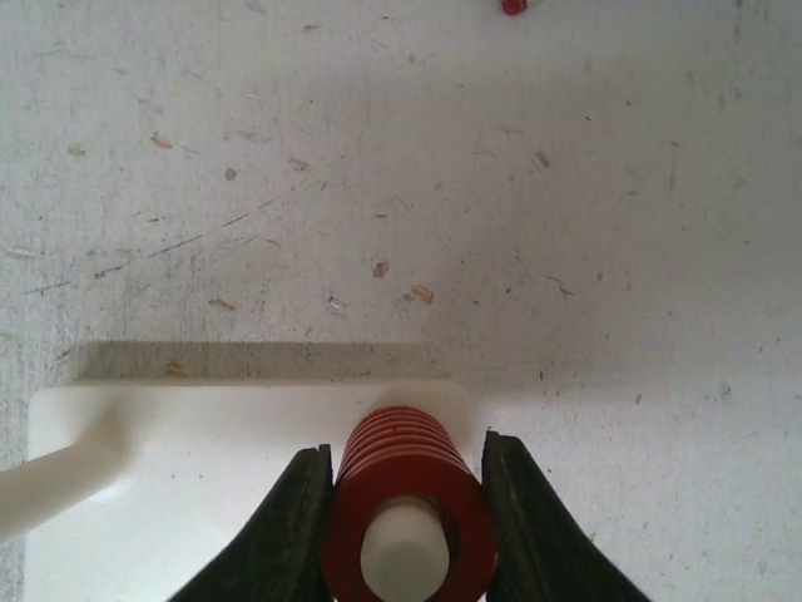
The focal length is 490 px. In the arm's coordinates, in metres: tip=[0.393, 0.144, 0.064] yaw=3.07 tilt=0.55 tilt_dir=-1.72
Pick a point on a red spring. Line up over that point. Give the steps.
Red spring: at (402, 452)
Going straight down, the gripper lands at: (402, 467)
Offset right in the image ≈ 0.000 m
Offset up in the image ≈ 0.004 m
Image right, in the arm's axes = (cos(yaw), sin(yaw)) = (cos(3.07), sin(3.07)) = (-0.997, 0.072)
Image up, in the arm's axes = (-sin(yaw), cos(yaw)) = (-0.072, -0.997)
Move = offset right × image right + offset up × image up = 0.000 × (-0.997, 0.072) + 0.004 × (-0.072, -0.997) = (0.000, -0.004) m
Goal = tip + move = (0.393, 0.144) + (0.000, -0.004) = (0.393, 0.140) m
Distance to move = √(0.000² + (-0.004)²) = 0.004 m
Lined up already (within 0.02 m)? 0.004 < 0.02, so yes
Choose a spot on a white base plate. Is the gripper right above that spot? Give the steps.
White base plate: at (216, 444)
Going straight down, the gripper lands at: (402, 467)
Offset right in the image ≈ -0.055 m
Offset up in the image ≈ -0.006 m (measured in the arm's xy plane; from this camera angle, the point appears above the landing spot)
Image right, in the arm's axes = (cos(yaw), sin(yaw)) = (cos(3.07), sin(3.07)) = (-0.997, 0.072)
Image up, in the arm's axes = (-sin(yaw), cos(yaw)) = (-0.072, -0.997)
Move = offset right × image right + offset up × image up = -0.055 × (-0.997, 0.072) + (-0.006) × (-0.072, -0.997) = (0.055, 0.002) m
Goal = tip + move = (0.393, 0.144) + (0.055, 0.002) = (0.448, 0.146) m
Distance to move = √(0.055² + 0.002²) = 0.055 m
Lined up (within 0.02 m)? 0.055 ≥ 0.02, so no
